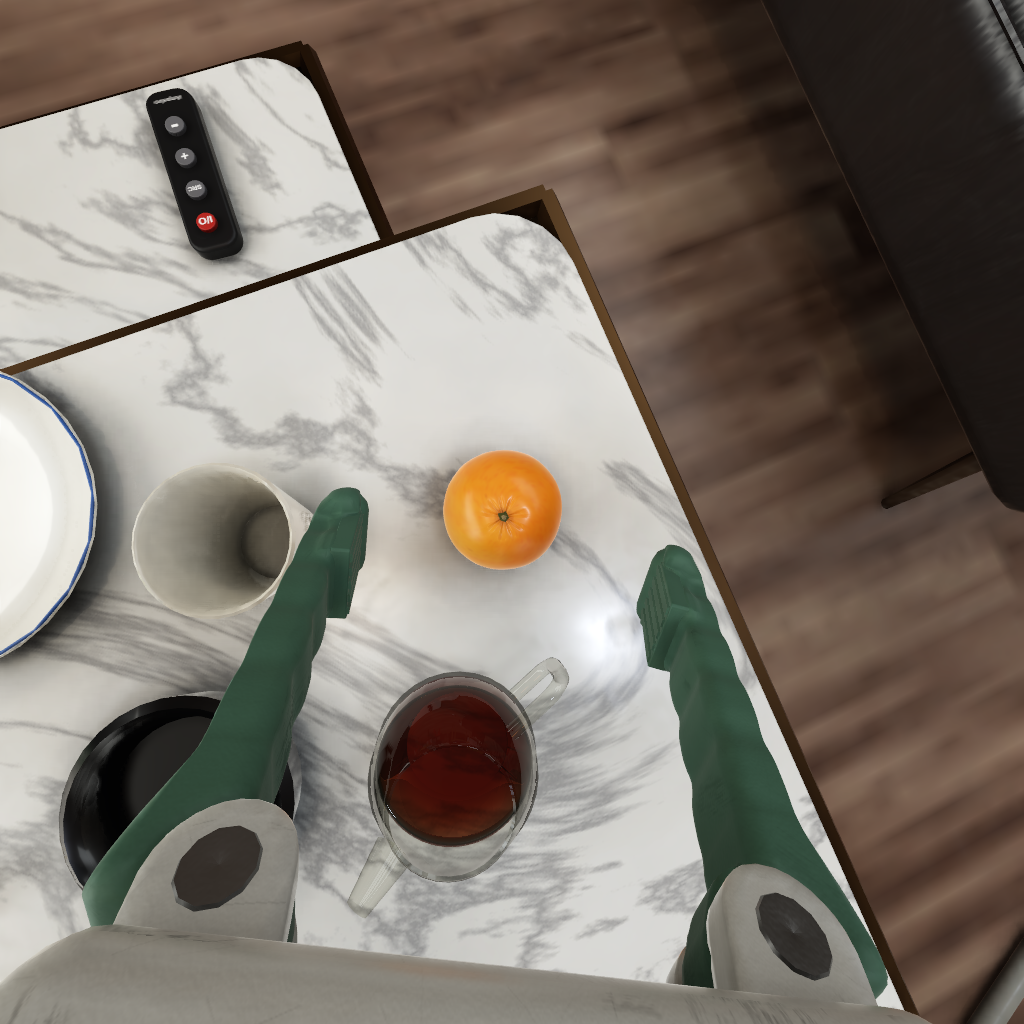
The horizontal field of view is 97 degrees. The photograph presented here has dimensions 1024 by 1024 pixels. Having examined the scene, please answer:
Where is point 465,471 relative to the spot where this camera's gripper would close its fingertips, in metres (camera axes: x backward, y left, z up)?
(-0.093, 0.026, 0.041)

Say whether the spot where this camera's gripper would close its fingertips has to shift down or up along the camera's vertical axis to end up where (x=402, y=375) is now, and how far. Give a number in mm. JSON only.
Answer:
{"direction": "up", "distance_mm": 115}

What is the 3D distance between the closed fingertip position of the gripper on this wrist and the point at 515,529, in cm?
8.1

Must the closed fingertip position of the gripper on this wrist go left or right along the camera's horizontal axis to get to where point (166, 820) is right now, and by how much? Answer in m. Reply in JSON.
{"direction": "left", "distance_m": 0.046}

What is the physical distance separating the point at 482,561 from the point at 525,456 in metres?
0.068

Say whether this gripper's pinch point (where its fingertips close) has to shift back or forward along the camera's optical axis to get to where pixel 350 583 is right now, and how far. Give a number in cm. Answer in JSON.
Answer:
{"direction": "back", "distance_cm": 3.8}

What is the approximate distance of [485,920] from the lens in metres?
0.304

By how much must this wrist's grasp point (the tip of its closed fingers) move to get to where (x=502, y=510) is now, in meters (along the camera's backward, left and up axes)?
(-0.080, 0.004, 0.018)

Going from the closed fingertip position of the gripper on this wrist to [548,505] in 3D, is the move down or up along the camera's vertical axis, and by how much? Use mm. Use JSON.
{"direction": "up", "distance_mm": 21}

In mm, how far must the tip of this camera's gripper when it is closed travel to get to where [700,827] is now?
103

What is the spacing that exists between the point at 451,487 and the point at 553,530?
0.066 metres

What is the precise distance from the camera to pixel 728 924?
0.061 m

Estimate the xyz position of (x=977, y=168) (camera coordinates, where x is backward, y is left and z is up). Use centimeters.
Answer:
(-51.5, -52.9, 39.0)

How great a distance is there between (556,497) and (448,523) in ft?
0.219

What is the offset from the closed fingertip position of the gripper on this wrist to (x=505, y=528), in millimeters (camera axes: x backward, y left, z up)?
(-80, 2, 7)

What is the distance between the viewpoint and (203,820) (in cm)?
6.1

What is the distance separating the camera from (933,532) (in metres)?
0.820

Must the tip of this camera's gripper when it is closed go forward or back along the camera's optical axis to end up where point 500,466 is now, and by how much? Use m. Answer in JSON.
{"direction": "forward", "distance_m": 0.086}

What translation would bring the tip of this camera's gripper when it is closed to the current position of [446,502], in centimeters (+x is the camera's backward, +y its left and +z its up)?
(-9.8, 3.8, 2.3)

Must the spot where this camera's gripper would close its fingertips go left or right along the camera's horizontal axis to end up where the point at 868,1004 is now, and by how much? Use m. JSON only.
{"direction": "right", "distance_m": 0.045}
